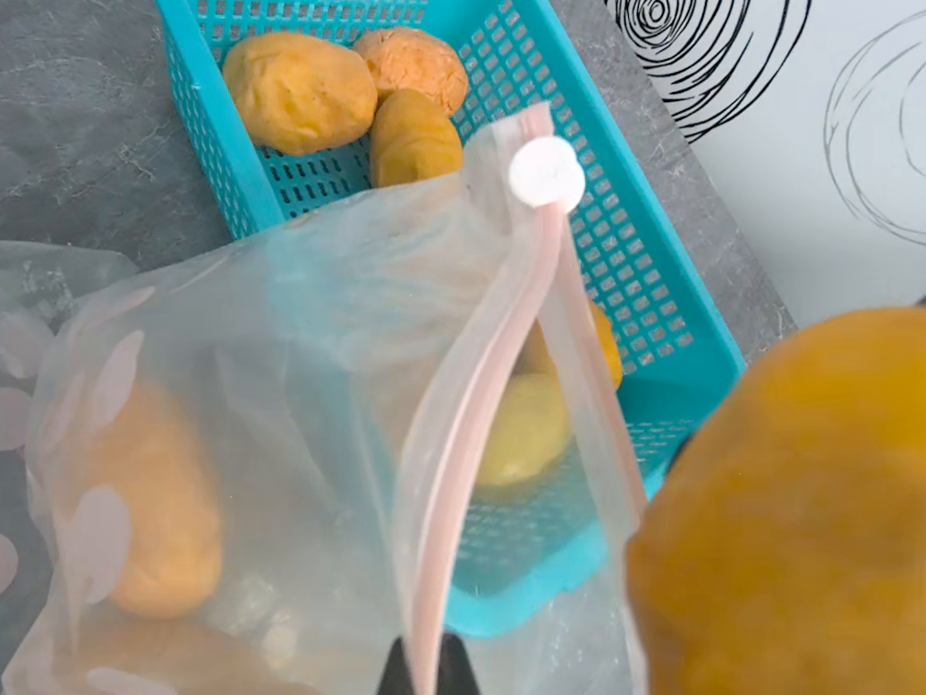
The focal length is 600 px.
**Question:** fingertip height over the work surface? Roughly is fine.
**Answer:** 21 centimeters

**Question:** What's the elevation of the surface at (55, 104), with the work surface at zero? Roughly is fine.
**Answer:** 0 centimeters

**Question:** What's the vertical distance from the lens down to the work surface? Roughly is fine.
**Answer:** 30 centimeters

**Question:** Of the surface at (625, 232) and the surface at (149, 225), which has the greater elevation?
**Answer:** The surface at (625, 232)

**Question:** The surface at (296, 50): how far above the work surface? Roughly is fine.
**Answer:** 6 centimeters

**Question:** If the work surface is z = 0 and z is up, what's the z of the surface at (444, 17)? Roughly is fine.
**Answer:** 5 centimeters

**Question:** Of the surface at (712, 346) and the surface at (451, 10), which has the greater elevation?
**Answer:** The surface at (712, 346)

